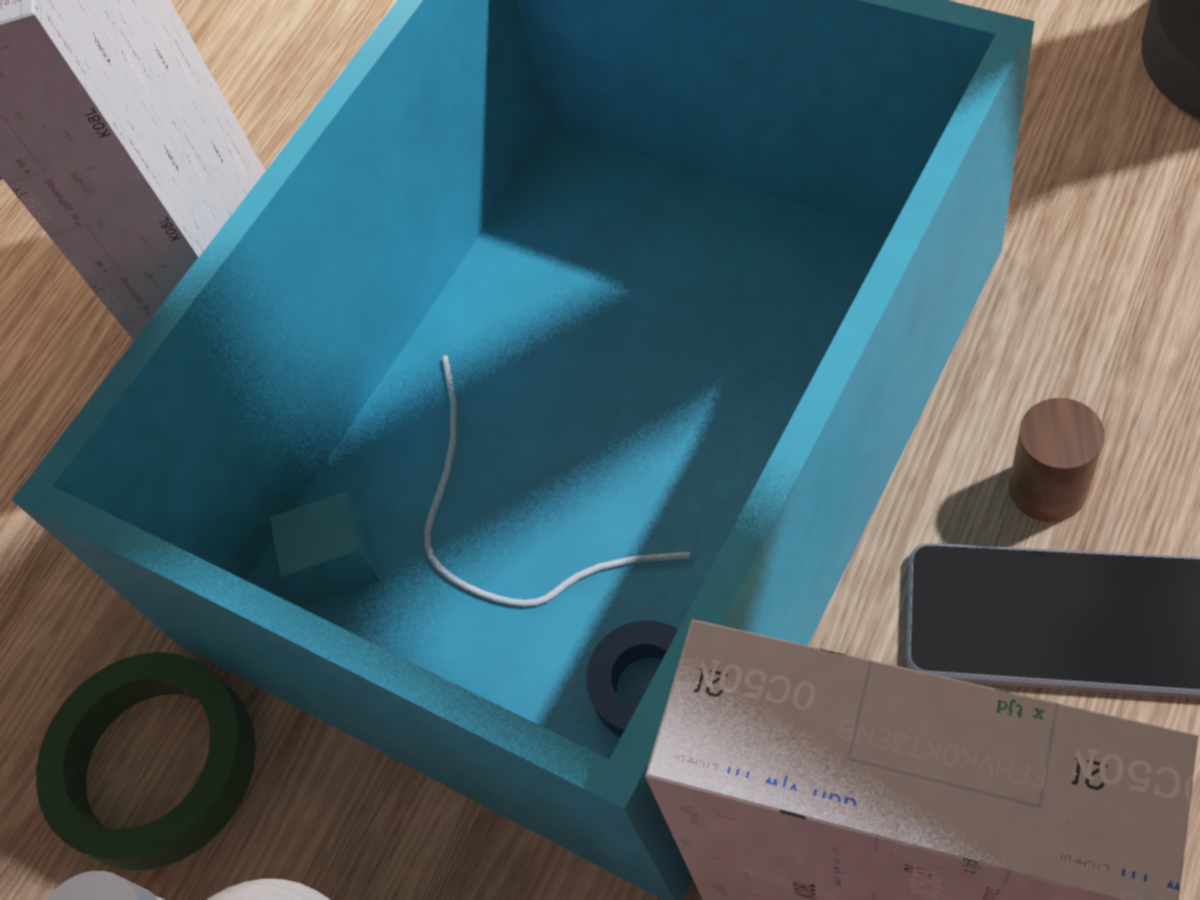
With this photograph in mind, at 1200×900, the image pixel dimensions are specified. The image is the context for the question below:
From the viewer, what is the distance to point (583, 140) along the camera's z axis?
0.863 meters

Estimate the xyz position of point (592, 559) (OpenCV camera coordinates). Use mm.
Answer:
(-4, 57, 719)

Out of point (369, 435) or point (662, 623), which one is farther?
point (369, 435)

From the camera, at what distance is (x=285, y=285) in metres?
0.686

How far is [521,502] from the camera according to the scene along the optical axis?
0.743 m

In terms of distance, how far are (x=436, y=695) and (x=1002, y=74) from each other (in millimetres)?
368

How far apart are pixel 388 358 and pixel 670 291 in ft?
0.546

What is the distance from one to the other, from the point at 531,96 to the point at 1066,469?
390 mm

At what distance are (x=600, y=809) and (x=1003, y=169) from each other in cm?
38.5

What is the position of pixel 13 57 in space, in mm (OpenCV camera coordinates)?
(-232, -155, 549)

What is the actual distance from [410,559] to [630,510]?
120 mm

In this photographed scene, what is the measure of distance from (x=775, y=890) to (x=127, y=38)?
0.481 metres

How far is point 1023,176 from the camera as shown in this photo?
798 mm

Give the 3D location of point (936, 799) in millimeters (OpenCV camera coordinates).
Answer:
(103, 107, 423)

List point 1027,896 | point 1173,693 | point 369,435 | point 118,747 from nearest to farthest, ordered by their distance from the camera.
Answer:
point 1027,896
point 1173,693
point 118,747
point 369,435

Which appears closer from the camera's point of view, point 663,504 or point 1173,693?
point 1173,693

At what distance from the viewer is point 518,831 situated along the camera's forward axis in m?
0.659

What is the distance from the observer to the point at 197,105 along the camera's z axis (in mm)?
754

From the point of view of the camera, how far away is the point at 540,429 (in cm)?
76.4

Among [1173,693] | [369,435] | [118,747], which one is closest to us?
[1173,693]

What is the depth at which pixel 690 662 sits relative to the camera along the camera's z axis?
45.7 cm

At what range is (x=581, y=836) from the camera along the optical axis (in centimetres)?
59.1

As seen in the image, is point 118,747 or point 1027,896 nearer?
point 1027,896
